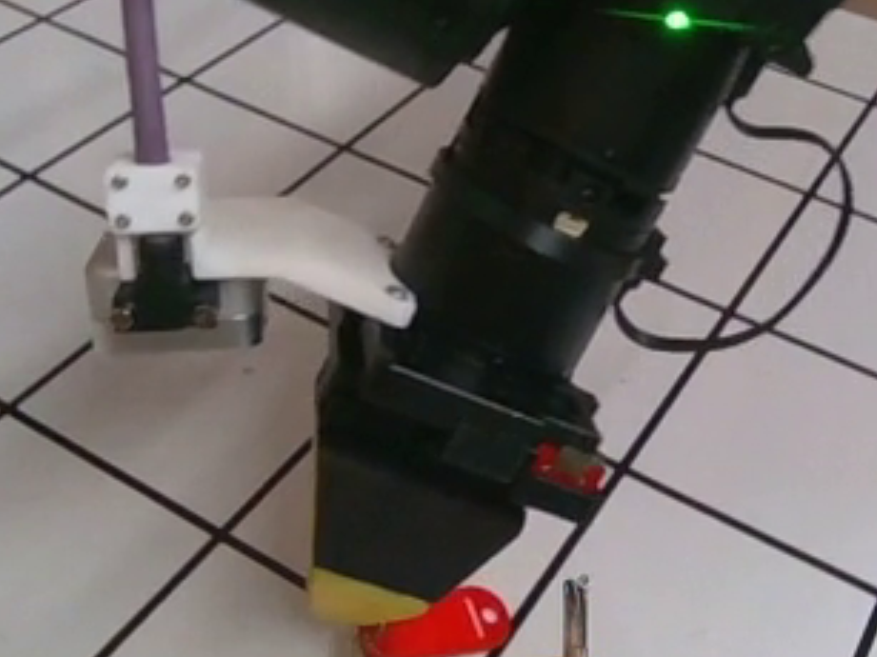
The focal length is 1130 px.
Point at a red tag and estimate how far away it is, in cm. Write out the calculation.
Location: (467, 621)
Endpoints: (366, 656), (507, 609)
Size in pixels = √((507 − 366)² + (656 − 609)²) = 149 px
Actual size ≈ 4.7 cm
Depth = focal length × actual size / size in pixels = 1130 × 4.7 / 149 = 35.6 cm
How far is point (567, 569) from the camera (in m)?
0.377
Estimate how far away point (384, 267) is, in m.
0.281
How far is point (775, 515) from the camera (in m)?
0.401
